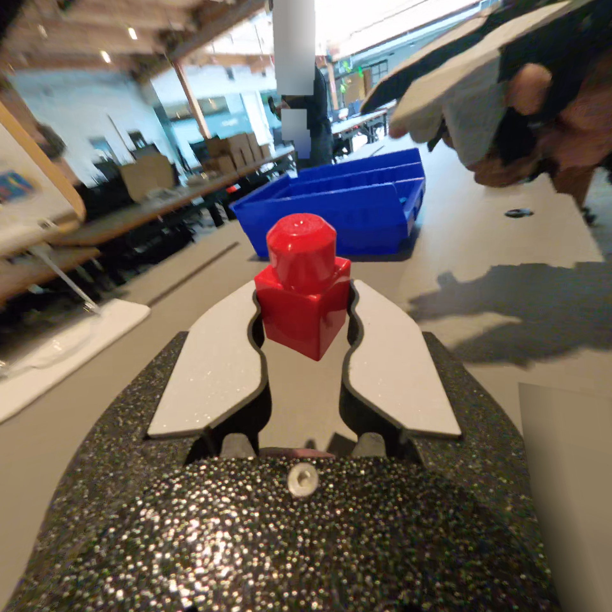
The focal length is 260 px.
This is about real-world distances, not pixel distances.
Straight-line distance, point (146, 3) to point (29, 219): 741.0 cm.
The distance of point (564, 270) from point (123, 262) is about 237.4 cm.
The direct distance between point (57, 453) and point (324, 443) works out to 26.0 cm.
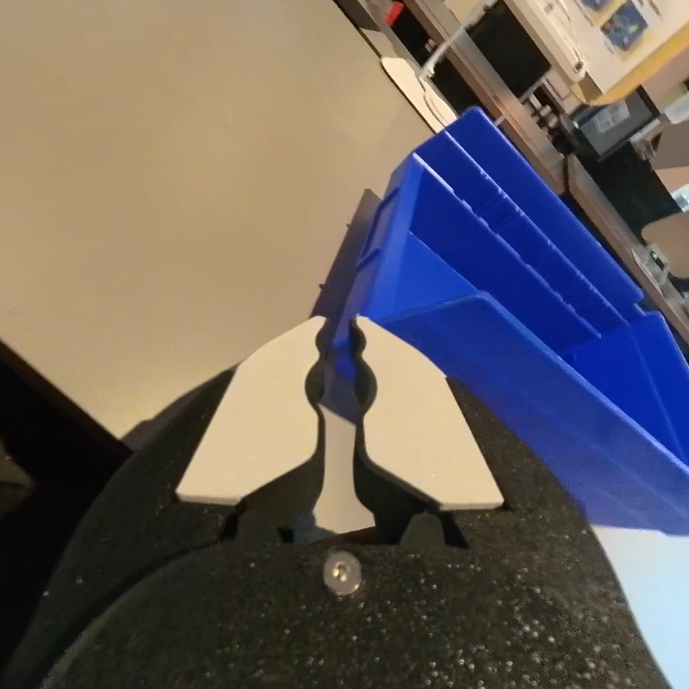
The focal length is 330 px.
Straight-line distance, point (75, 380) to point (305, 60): 38.7 cm.
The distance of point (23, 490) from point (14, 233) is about 12.1 cm.
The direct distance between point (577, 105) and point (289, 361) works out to 690.3 cm.
